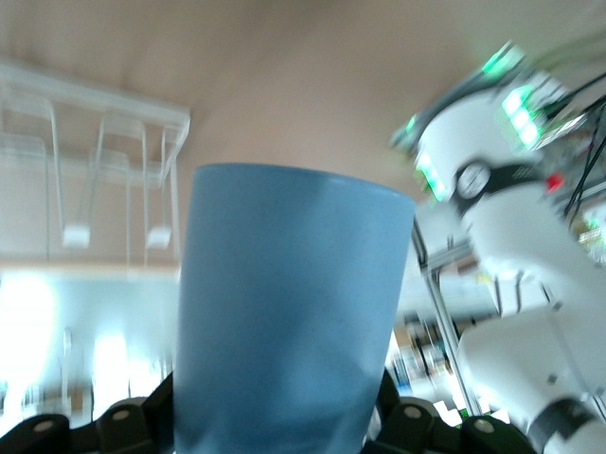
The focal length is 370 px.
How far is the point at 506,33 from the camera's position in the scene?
0.412 metres

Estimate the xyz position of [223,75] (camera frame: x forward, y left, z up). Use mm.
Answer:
(389, 87, 166)

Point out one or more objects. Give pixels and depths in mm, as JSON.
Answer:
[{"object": "cup", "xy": [289, 311], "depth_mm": 90}]

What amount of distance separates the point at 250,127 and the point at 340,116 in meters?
0.120

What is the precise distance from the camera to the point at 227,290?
0.300 feet

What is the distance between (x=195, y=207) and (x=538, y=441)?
45.5 cm

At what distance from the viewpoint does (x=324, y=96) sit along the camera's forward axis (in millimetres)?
447

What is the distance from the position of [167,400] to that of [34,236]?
25.01 inches

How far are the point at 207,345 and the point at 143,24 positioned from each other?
0.332 metres

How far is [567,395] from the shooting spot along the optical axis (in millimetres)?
367

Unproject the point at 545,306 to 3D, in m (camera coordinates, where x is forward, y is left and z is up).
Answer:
(0.428, -0.282, -0.089)

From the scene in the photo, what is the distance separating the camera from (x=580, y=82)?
52.3 cm

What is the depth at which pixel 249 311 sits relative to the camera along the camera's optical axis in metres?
0.090

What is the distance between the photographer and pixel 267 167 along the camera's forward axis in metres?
0.086

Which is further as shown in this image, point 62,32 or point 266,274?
point 62,32

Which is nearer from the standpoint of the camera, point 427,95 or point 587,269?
point 587,269

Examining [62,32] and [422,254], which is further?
[422,254]

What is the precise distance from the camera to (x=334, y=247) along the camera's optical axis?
0.293 feet
